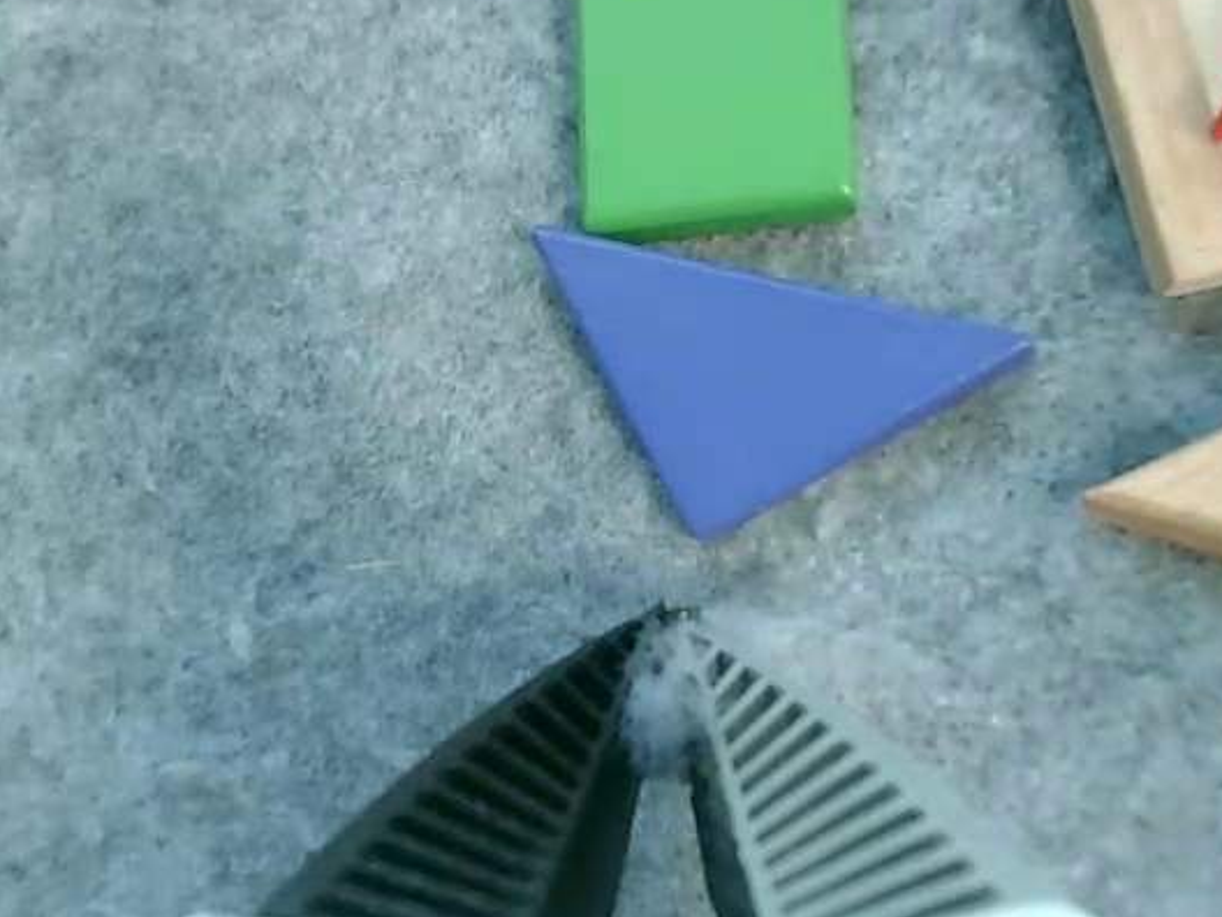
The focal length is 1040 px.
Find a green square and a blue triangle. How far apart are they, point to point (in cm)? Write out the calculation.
Green square: pixel (713, 54), depth ≈ 13.1 cm
Blue triangle: pixel (751, 378), depth ≈ 12.7 cm
Difference across the image ≈ 4.1 cm
Depth difference = 13.1 - 12.7 = 0.4 cm
Distance = √(difference across the image² + depth difference²) = √(4.1² + 0.4²) = 4.1 cm
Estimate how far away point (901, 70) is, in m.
0.135
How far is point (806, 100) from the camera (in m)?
0.128
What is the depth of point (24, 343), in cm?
15.7
